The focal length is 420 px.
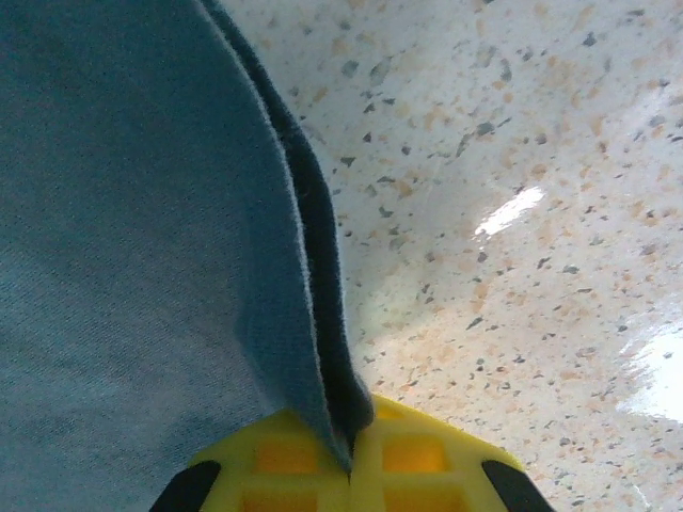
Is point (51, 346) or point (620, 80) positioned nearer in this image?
point (620, 80)

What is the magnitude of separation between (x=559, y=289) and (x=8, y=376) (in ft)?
0.439

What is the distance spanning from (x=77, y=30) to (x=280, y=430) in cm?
7.5

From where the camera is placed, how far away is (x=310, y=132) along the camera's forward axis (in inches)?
3.14

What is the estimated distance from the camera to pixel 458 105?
77 millimetres

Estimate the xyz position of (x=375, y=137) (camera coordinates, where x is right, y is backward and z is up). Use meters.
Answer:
(0.006, -0.080, 0.024)

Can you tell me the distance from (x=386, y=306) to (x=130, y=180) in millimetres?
61

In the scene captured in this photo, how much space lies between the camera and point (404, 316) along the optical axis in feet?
0.330

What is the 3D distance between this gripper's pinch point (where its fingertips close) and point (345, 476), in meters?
0.034

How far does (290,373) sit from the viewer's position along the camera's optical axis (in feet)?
0.274

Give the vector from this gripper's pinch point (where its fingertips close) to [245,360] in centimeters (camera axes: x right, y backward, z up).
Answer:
(-2.4, -0.4, 1.1)

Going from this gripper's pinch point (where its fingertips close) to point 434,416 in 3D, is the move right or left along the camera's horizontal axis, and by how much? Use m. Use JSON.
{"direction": "right", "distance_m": 0.024}

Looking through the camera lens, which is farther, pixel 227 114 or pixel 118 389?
pixel 118 389

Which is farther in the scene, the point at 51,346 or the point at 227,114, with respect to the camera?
the point at 51,346

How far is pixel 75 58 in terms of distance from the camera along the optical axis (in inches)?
2.76

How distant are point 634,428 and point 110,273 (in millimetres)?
145

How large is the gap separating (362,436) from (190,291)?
4.8 centimetres

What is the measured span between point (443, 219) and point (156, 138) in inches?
2.31

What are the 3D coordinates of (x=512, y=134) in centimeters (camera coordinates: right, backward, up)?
(3.3, -8.0, 2.4)

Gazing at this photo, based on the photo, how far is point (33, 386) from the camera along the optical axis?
0.338ft

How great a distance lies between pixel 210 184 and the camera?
0.080 metres

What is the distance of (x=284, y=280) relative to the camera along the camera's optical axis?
8.1cm

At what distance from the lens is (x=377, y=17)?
71 millimetres

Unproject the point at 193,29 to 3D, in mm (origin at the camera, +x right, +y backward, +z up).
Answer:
(-25, -68, 38)

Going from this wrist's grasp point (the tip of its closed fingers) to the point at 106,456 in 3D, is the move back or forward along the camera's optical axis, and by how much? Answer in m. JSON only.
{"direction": "forward", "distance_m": 0.024}
